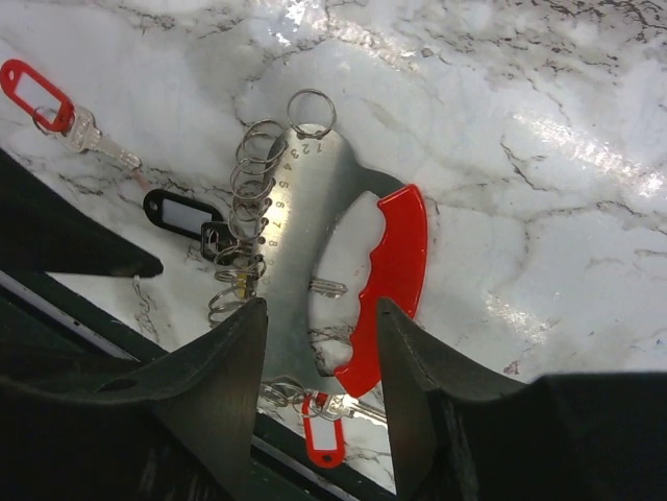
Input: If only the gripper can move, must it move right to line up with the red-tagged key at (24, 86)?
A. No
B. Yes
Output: A.
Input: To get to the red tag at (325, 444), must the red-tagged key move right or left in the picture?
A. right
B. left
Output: A.
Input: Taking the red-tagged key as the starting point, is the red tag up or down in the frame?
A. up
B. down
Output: B.
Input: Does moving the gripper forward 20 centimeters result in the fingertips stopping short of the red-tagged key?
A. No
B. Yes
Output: A.
